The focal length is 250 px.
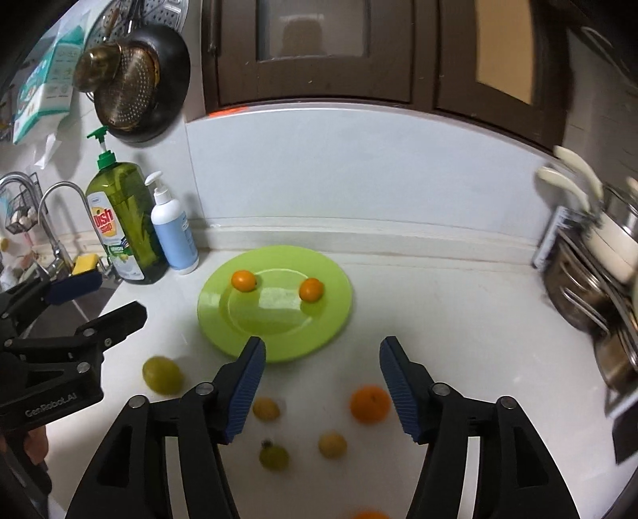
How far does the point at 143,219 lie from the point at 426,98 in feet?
1.722

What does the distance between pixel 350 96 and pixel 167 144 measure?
326 millimetres

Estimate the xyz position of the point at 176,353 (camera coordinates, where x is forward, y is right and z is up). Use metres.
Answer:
(0.281, -0.199, -0.107)

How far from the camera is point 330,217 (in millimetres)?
418

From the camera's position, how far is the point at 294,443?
0.684 ft

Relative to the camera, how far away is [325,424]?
22.5 cm

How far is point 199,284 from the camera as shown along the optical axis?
1.262 ft

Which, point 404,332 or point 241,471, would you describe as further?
point 404,332

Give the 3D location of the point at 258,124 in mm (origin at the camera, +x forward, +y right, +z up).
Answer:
(313, -95, 227)

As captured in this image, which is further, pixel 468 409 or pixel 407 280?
pixel 407 280

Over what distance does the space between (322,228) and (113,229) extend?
36.8cm

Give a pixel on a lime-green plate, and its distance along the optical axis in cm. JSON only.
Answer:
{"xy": [266, 316], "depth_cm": 33.1}

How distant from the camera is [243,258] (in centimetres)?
40.4

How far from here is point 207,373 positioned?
26.4cm

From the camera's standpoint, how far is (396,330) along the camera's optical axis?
1.044 feet

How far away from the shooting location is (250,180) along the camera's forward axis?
14.86 inches

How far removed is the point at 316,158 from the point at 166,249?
289 mm
